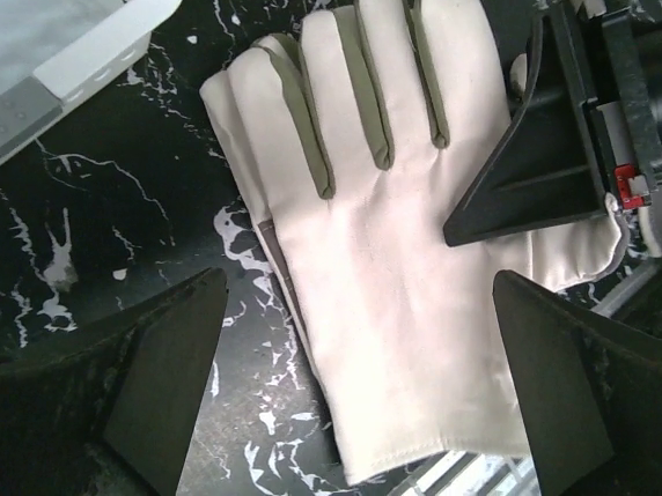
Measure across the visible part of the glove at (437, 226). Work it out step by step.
True size ≈ 25.1 cm
Edge pixels: (354, 6), (523, 454)
Apparent size = √((523 - 354)² + (454 - 6)²) = 479 px
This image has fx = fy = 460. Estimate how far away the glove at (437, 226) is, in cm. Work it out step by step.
Depth = focal length · true size / apparent size = 460 · 25.1 / 479 = 24.1 cm
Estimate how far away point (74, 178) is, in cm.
21.2
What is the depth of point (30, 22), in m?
0.206
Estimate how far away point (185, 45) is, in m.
0.235
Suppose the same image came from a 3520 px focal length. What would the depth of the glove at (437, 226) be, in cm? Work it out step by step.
Depth = focal length · true size / apparent size = 3520 · 25.1 / 479 = 184.5 cm
